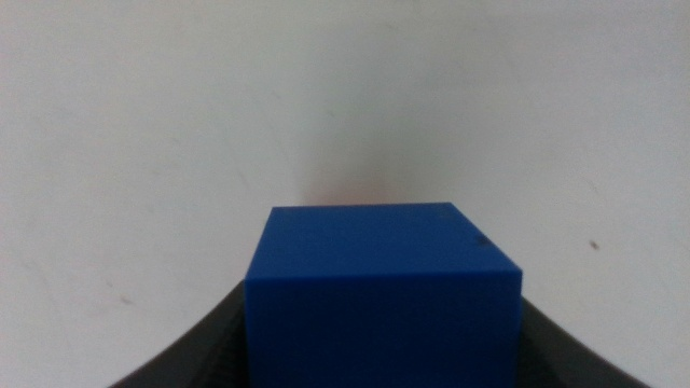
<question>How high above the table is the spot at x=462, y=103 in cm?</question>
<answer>0.0 cm</answer>
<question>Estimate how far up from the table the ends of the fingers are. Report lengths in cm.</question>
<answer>13.9 cm</answer>
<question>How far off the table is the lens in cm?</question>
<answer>25.8 cm</answer>
